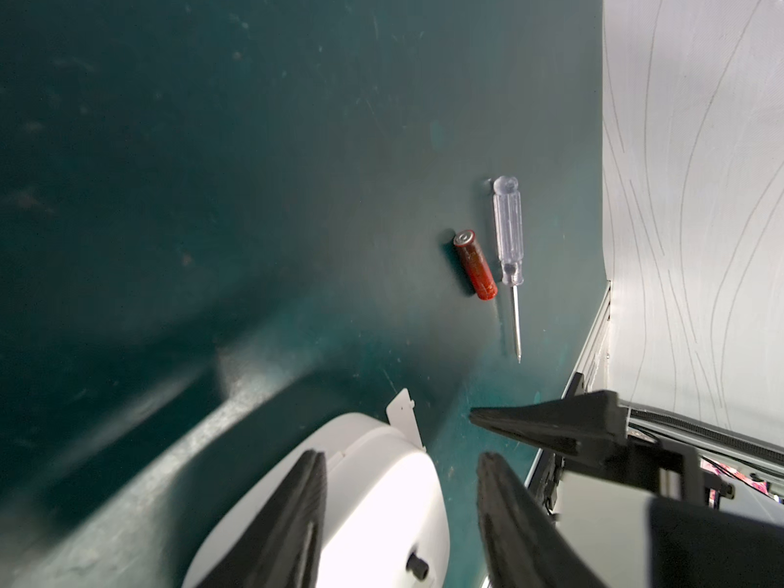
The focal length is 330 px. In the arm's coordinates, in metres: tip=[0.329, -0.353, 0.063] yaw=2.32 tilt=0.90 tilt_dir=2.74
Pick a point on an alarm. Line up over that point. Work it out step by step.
Alarm: pixel (374, 488)
Going straight down, the gripper lands at: (304, 411)
Gap right in the picture ≈ 0.001 m
Gap up in the picture ≈ -0.012 m
Picture right, in the arm's axes = (cos(yaw), sin(yaw)) = (cos(2.32), sin(2.32)) = (-0.681, 0.732)
Picture up, in the arm's axes = (-sin(yaw), cos(yaw)) = (-0.732, -0.681)
Move = gap right * picture right + gap up * picture up = 0.001 * (-0.681, 0.732) + (-0.012) * (-0.732, -0.681) = (0.008, 0.009) m
Goal = tip + move = (0.329, -0.353) + (0.008, 0.009) = (0.337, -0.344) m
Distance to move = sqrt(0.008^2 + 0.009^2) = 0.012 m
Already lined up (within 0.02 m)? 0.012 < 0.02, so yes
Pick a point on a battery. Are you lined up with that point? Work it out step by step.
Battery: pixel (476, 264)
Going straight down, the gripper lands at: (304, 411)
Gap right in the picture ≈ 0.114 m
Gap up in the picture ≈ 0.047 m
Picture right, in the arm's axes = (cos(yaw), sin(yaw)) = (cos(2.32), sin(2.32)) = (-0.681, 0.732)
Picture up, in the arm's axes = (-sin(yaw), cos(yaw)) = (-0.732, -0.681)
Move = gap right * picture right + gap up * picture up = 0.114 * (-0.681, 0.732) + 0.047 * (-0.732, -0.681) = (-0.112, 0.051) m
Goal = tip + move = (0.329, -0.353) + (-0.112, 0.051) = (0.217, -0.302) m
Distance to move = sqrt((-0.112)^2 + 0.051^2) = 0.123 m
Lined up (within 0.02 m)? 0.123 >= 0.02, so no
